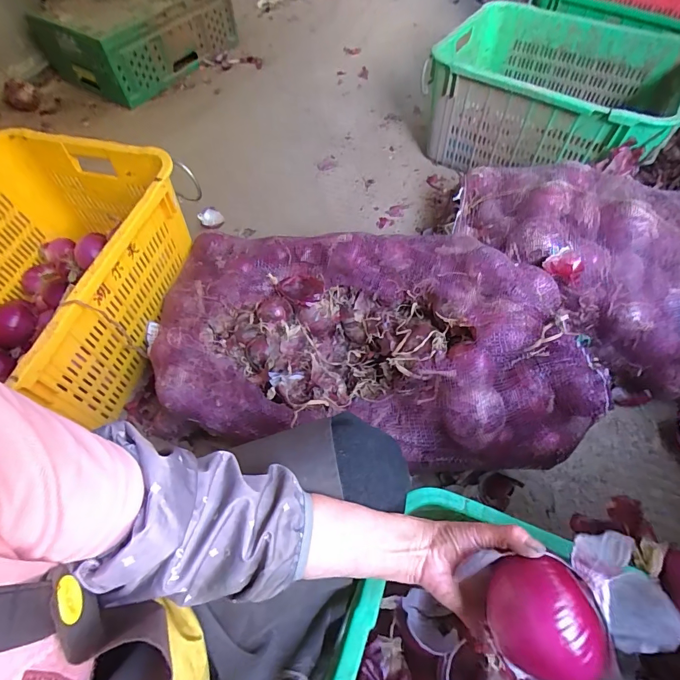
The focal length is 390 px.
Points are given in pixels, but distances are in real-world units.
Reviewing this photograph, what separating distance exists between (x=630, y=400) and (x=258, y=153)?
49.80 inches

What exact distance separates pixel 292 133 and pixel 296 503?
1225 millimetres

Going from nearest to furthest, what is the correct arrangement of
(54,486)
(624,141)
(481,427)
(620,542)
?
(54,486), (620,542), (481,427), (624,141)

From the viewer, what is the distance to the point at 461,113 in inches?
40.09

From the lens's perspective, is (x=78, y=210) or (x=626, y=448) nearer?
(x=626, y=448)

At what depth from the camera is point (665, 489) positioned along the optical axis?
72.8 centimetres

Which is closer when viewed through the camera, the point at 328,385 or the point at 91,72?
the point at 328,385

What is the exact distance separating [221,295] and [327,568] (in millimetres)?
655

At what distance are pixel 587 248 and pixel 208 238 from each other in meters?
0.804

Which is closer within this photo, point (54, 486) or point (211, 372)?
point (54, 486)

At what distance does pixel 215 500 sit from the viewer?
0.302m

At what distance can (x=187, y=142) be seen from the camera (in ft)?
4.490

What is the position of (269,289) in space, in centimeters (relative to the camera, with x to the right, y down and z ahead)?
(-15.4, -11.1, 84.5)

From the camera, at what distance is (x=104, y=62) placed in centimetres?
130.0

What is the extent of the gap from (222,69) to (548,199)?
1404 mm

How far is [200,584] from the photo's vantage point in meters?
0.291

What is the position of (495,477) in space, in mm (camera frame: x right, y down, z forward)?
(289, 255, 717)

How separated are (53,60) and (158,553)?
1.915 metres

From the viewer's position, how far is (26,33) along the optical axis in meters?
1.353

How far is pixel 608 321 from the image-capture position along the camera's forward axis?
0.708 meters

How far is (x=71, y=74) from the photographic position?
1.441 metres

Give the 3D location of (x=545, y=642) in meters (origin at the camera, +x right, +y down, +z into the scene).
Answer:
(0.145, 0.214, 0.272)

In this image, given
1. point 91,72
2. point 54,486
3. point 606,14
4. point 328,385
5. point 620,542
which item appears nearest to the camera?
point 54,486
